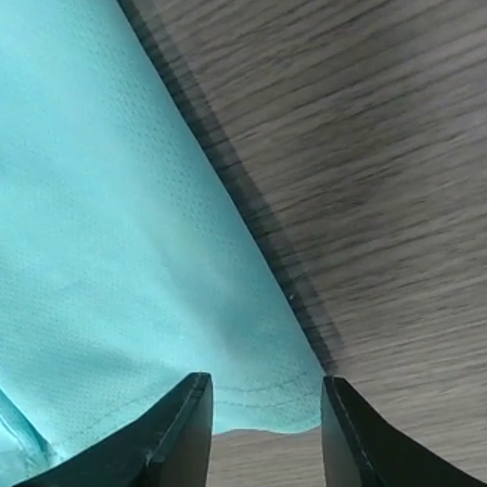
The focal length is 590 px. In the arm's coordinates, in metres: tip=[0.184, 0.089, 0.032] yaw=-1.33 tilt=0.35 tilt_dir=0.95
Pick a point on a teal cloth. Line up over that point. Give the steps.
Teal cloth: pixel (26, 252)
Going straight down, the gripper lands at: (279, 347)
Error right in the picture ~ -0.076 m
Error up in the picture ~ 0.020 m
Picture right, in the arm's axes = (cos(yaw), sin(yaw)) = (cos(-1.33), sin(-1.33)) = (0.238, -0.971)
Picture up, in the arm's axes = (-sin(yaw), cos(yaw)) = (0.971, 0.238)
Move = error right * picture right + error up * picture up = -0.076 * (0.238, -0.971) + 0.020 * (0.971, 0.238) = (0.001, 0.079) m
Goal = tip + move = (0.184, 0.089) + (0.001, 0.079) = (0.185, 0.168) m
Length of the move = sqrt(0.001**2 + 0.079**2) = 0.079 m
Lined up before the move (within 0.02 m)? 0.079 >= 0.02, so no
